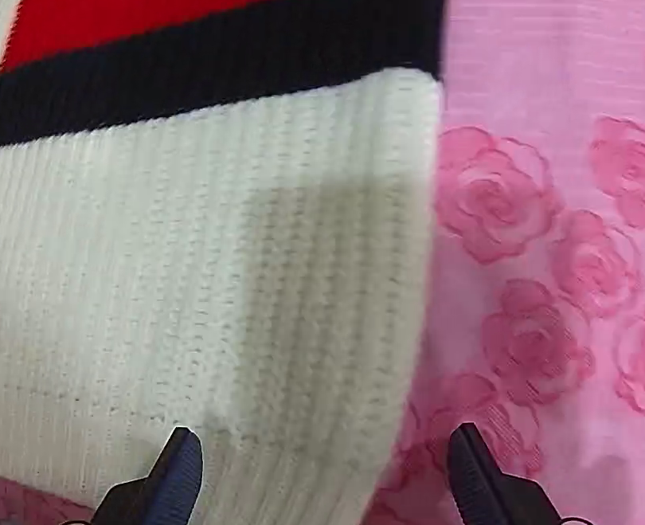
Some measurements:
Q: Determine whether pixel [120, 422] is located at a distance greater than 9 centimetres from the camera.
A: yes
Q: Checking: how far is pixel [508, 262] from pixel [455, 92]? Roughly is fine. Say it as you would aloud.
A: six centimetres
Q: Is it pixel [213, 64] or pixel [508, 262] that's farther from the camera?
A: pixel [213, 64]
Q: distance camera pixel [194, 346]
Roughly is fine. Say it as you would aloud.
A: fourteen centimetres
Q: camera to pixel [639, 450] distance pls
Roughly is fine. Say it as you would aloud.
A: eleven centimetres
Q: Can you measure pixel [312, 302] to pixel [194, 346]? Roughly is fine. Say it as you would aloud.
A: four centimetres
